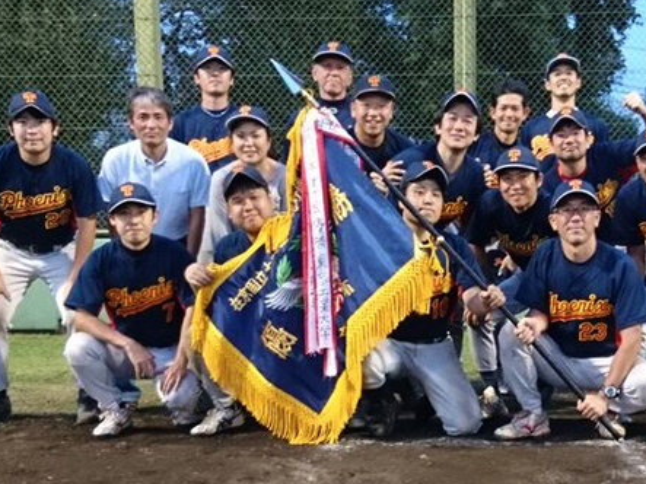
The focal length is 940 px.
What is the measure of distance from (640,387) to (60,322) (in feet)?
17.9

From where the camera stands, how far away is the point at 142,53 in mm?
7832

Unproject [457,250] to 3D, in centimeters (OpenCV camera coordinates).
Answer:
(70, 4, 490)

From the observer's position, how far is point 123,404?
5.11 m

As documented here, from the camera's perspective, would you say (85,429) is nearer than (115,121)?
Yes

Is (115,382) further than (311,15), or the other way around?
(311,15)

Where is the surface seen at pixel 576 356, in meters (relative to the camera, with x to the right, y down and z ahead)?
(1.29, 0.58, 4.74)

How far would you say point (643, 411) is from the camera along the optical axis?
5151 mm

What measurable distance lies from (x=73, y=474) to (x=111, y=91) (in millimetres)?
4547

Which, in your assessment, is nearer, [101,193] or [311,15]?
[101,193]

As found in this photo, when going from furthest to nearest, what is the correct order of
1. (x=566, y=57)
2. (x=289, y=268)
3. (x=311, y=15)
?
(x=311, y=15) > (x=566, y=57) > (x=289, y=268)

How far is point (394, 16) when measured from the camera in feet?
25.6

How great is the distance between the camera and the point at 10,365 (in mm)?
7047

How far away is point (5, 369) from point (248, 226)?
5.50 feet

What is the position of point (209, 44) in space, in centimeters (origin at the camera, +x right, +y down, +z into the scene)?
(-95, -166, 794)

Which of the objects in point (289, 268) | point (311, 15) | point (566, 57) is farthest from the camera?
point (311, 15)

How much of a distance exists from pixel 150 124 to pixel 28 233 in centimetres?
96

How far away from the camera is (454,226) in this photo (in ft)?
17.3

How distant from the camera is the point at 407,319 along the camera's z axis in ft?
16.4

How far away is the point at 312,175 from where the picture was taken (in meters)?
4.79

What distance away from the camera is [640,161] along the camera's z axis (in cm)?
498

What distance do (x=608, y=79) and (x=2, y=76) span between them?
5.10m

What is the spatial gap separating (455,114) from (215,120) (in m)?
1.73
